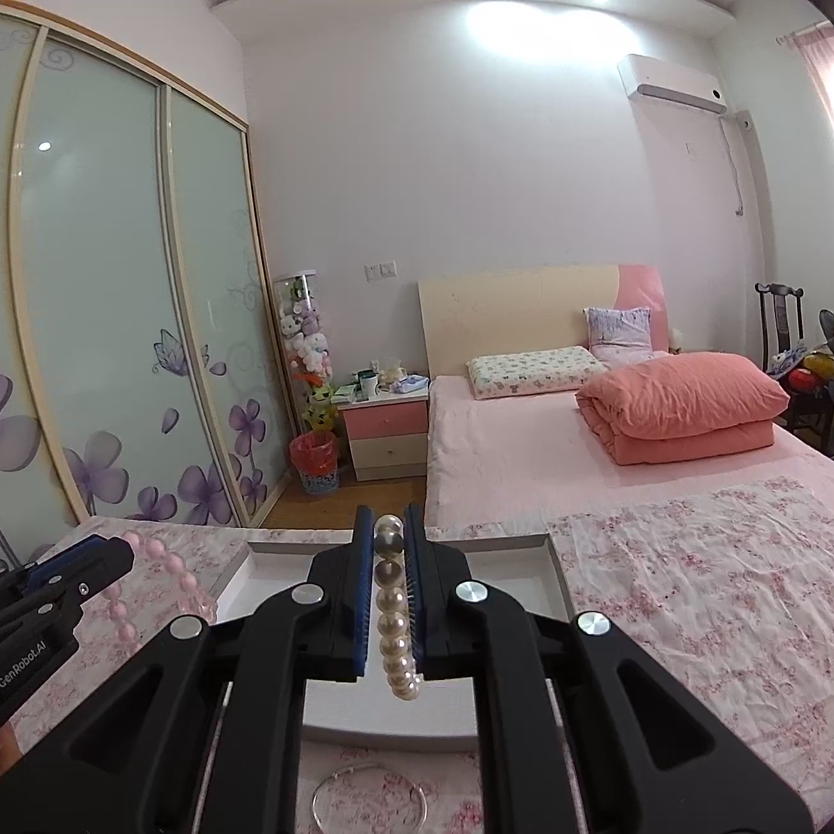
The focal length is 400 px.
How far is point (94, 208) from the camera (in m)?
0.927
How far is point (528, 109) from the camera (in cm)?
171.9
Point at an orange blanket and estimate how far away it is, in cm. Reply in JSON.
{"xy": [686, 407], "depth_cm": 92.6}
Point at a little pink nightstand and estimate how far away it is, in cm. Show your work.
Position in the image: (387, 430)
Endpoints: (382, 392), (390, 478)
Apparent span = sqrt((390 - 382)**2 + (478 - 392)**2) = 86 px
Real span ~ 47.7 cm
Distance from the camera = focal length * real span / apparent span = 400 * 47.7 / 86 = 221.9 cm
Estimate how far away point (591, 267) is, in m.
1.939
